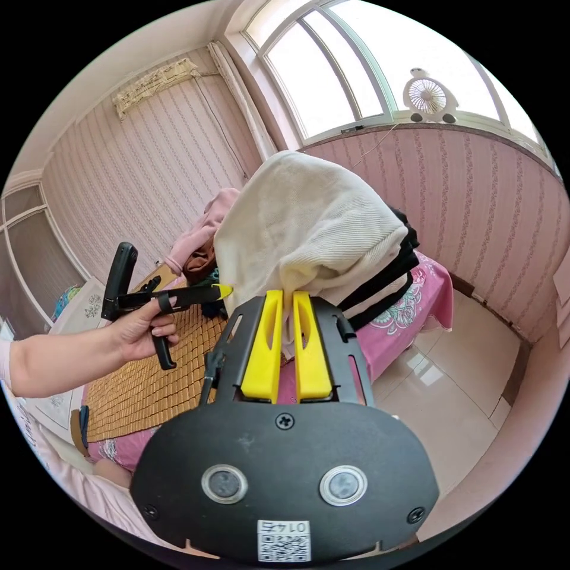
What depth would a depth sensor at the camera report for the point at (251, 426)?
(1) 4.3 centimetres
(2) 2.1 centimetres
(1) 4.3 centimetres

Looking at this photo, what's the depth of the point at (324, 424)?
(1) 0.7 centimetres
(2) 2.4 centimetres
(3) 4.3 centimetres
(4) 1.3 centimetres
(3) 4.3 centimetres

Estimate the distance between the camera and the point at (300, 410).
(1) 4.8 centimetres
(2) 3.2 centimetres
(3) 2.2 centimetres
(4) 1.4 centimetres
(1) 4.8 centimetres

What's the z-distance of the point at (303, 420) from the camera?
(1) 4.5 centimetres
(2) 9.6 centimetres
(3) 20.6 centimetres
(1) 4.5 centimetres

